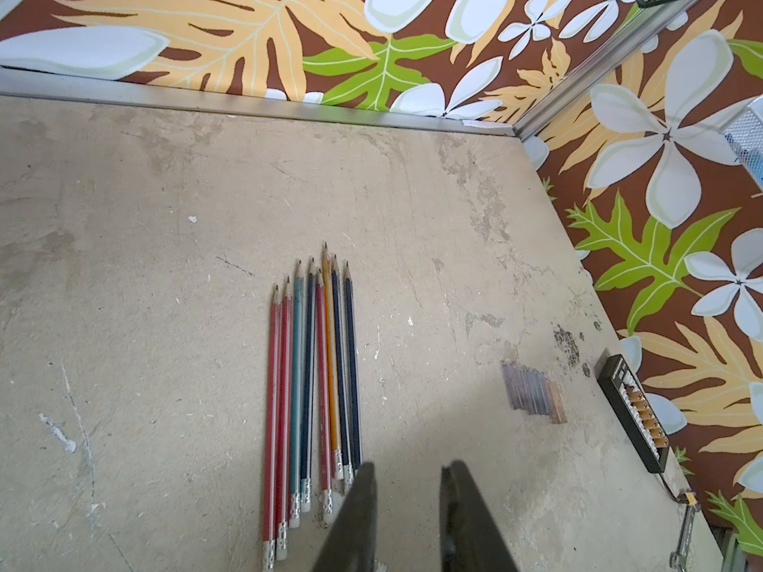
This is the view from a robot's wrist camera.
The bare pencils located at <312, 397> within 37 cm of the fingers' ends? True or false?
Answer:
True
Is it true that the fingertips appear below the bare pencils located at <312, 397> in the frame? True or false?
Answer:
True
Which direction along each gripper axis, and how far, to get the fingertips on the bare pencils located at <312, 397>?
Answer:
Left 7.7 cm / down 13.5 cm / forward 16.5 cm
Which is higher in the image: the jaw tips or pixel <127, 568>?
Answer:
The jaw tips
